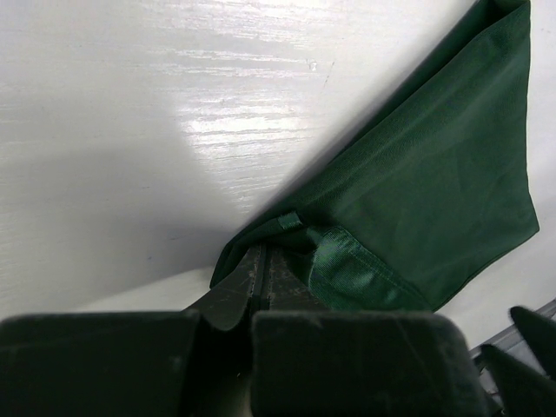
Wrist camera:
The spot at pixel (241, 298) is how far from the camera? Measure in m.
0.086 metres.
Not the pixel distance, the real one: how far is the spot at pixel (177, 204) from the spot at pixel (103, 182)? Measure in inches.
1.0 inches.
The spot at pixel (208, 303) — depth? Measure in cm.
8.2 centimetres.
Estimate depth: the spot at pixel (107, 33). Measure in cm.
8.5 centimetres.
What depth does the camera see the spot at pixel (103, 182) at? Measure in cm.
10.5 centimetres.
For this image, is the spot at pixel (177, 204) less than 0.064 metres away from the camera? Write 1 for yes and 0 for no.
0
